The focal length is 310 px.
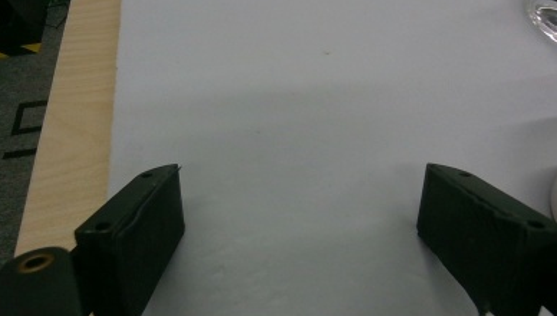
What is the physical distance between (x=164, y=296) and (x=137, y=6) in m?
0.146

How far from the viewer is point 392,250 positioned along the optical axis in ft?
0.284

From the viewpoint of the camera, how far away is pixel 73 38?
172 mm

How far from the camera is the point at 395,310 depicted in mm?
79

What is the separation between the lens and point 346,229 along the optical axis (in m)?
0.090

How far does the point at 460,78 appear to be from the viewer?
0.444ft

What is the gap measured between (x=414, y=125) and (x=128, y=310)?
0.101 meters

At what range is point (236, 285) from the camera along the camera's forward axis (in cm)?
8.2

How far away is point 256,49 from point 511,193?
109mm

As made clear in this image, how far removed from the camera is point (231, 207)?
9.3 cm

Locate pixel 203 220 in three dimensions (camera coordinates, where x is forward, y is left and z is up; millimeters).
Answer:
(91, 22, -18)

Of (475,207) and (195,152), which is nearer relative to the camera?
(475,207)

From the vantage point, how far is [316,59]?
0.133 m

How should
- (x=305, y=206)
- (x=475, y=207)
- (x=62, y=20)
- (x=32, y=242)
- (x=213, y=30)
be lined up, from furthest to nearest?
(x=62, y=20)
(x=213, y=30)
(x=32, y=242)
(x=305, y=206)
(x=475, y=207)

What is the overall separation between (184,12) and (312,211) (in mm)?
125

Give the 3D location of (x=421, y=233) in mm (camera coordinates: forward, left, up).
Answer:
(88, -40, -21)

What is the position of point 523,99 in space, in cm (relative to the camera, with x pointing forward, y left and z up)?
(13.2, -10.4, 2.5)

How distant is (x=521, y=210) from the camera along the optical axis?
6.4 cm

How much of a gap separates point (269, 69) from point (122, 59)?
6.9cm

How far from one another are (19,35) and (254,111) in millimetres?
1204

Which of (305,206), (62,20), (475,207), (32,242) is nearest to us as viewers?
(475,207)

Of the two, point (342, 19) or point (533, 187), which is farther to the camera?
point (342, 19)

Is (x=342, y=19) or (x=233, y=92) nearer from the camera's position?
(x=233, y=92)
